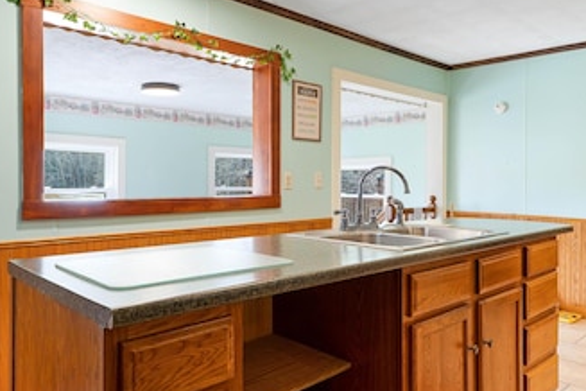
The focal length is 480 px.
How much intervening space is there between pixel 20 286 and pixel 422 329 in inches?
46.9

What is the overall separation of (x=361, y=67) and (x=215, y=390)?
127 inches

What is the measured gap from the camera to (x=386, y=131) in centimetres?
629

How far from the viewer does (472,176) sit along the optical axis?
4680 millimetres

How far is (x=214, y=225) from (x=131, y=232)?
53 centimetres

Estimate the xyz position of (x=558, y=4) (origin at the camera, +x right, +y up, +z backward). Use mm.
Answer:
(1728, 1248, -3157)

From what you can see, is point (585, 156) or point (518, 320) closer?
point (518, 320)

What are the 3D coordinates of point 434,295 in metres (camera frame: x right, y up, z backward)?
(0.48, -0.33, -1.64)

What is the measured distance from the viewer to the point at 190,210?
280cm

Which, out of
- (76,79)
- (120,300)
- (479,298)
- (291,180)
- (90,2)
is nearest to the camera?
(120,300)

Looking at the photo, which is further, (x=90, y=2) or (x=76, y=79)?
(x=76, y=79)

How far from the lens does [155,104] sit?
20.6 ft

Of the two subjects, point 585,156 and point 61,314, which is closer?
point 61,314

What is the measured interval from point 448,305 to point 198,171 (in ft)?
18.1

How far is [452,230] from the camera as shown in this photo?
7.52ft

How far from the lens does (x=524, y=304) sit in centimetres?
216

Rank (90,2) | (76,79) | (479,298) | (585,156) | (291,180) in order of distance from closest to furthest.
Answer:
1. (479,298)
2. (90,2)
3. (291,180)
4. (585,156)
5. (76,79)

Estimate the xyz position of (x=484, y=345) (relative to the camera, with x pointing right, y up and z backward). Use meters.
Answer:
(0.74, -0.58, -1.89)

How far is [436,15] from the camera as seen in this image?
3.36 m

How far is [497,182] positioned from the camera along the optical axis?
4522mm

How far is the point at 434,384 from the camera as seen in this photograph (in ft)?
5.43

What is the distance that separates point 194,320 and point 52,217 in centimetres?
154

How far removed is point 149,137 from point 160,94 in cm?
130
